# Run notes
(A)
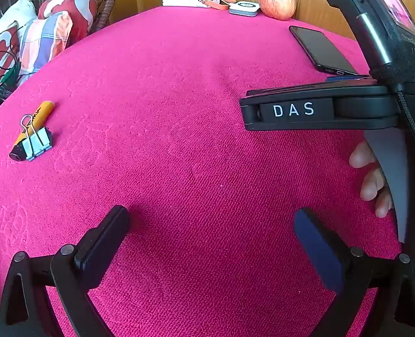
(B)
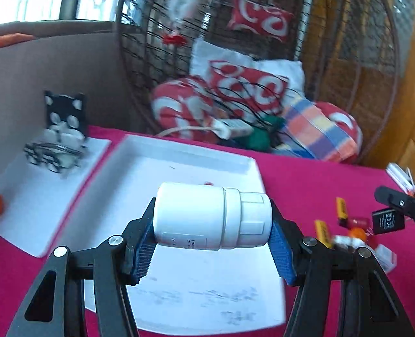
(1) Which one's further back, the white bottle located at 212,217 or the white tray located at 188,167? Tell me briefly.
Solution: The white tray is farther.
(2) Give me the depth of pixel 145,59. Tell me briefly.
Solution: It's 55.0 centimeters away.
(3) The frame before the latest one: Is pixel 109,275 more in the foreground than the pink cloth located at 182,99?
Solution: Yes.
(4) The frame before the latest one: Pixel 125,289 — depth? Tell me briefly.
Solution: Estimated at 9.2 centimeters.
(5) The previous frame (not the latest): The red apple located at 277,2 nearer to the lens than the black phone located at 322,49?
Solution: No.
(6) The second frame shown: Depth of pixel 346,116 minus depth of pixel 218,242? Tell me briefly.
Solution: 43.7 centimeters farther.
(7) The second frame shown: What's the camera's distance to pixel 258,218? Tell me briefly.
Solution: 9.5 centimeters, roughly.
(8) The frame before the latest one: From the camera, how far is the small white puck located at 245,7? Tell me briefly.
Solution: About 32.2 centimeters.
